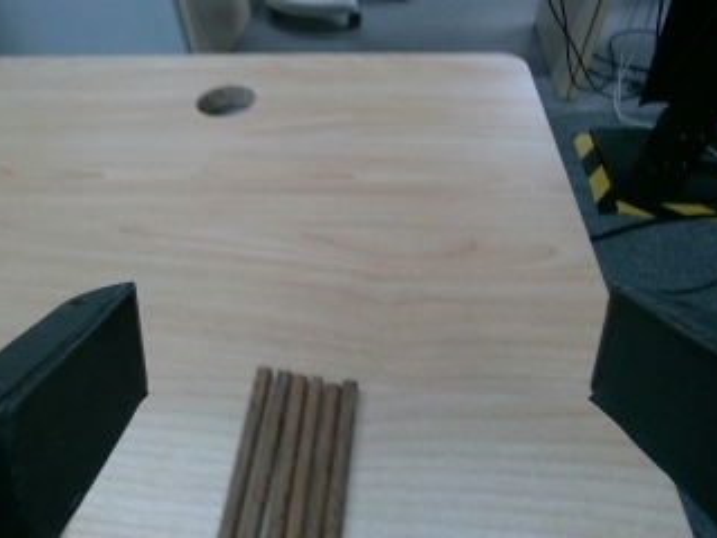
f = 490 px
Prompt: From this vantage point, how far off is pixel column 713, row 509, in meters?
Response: 0.070 m

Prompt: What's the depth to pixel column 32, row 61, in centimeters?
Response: 45.4 cm

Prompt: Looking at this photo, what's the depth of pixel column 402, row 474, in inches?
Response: 7.7 in

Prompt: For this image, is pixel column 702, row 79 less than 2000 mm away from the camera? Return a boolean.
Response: True

